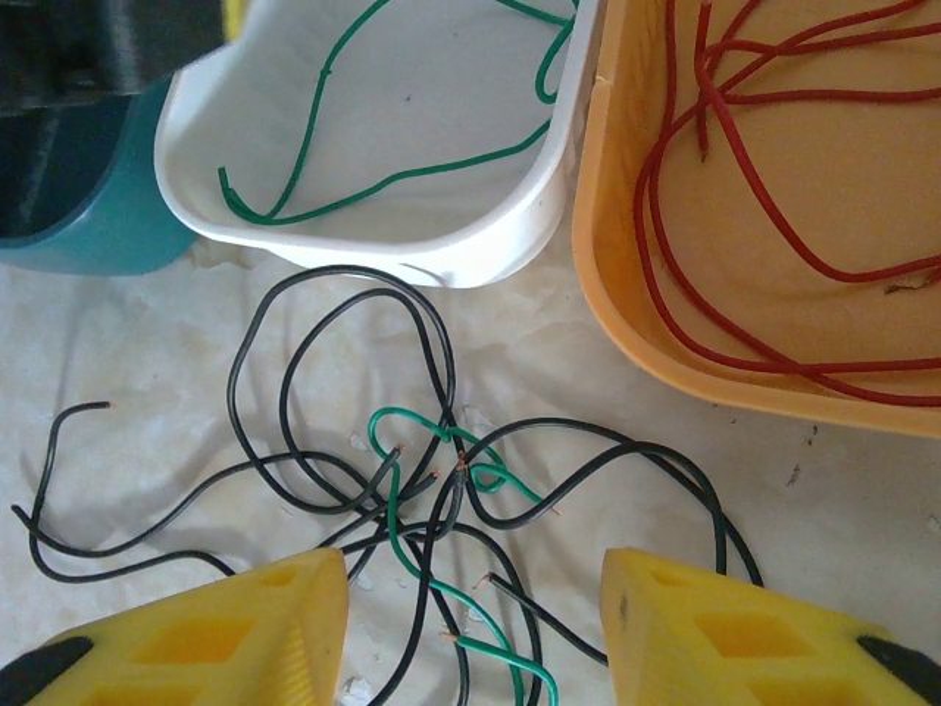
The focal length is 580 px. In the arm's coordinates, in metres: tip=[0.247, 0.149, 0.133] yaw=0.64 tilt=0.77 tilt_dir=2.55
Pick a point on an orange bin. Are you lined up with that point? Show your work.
Orange bin: pixel (850, 172)
Where the gripper would land if lowered straight down: (580, 543)
Offset right in the picture ≈ 0.104 m
Offset up in the picture ≈ 0.126 m
Picture right, in the arm's axes = (cos(yaw), sin(yaw)) = (cos(0.64), sin(0.64)) = (0.802, 0.597)
Picture up, in the arm's axes = (-sin(yaw), cos(yaw)) = (-0.597, 0.802)
Move = offset right · picture right + offset up · picture up = 0.104 · (0.802, 0.597) + 0.126 · (-0.597, 0.802) = (0.008, 0.163) m
Target = tip + move = (0.247, 0.149) + (0.008, 0.163) = (0.255, 0.312) m
Length of the move = √(0.008² + 0.163²) = 0.163 m
Lined up (within 0.02 m)? 0.163 ≥ 0.02, so no
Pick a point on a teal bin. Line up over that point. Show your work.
Teal bin: pixel (83, 212)
Where the gripper would land if lowered straight down: (580, 543)
Offset right in the picture ≈ -0.178 m
Offset up in the picture ≈ 0.126 m
Picture right, in the arm's axes = (cos(yaw), sin(yaw)) = (cos(0.64), sin(0.64)) = (0.802, 0.597)
Picture up, in the arm's axes = (-sin(yaw), cos(yaw)) = (-0.597, 0.802)
Move = offset right · picture right + offset up · picture up = -0.178 · (0.802, 0.597) + 0.126 · (-0.597, 0.802) = (-0.218, -0.005) m
Target = tip + move = (0.247, 0.149) + (-0.218, -0.005) = (0.029, 0.144) m
Length of the move = √((-0.218)² + (-0.005)²) = 0.218 m
Lined up to begin with (within 0.02 m)? 0.218 ≥ 0.02, so no
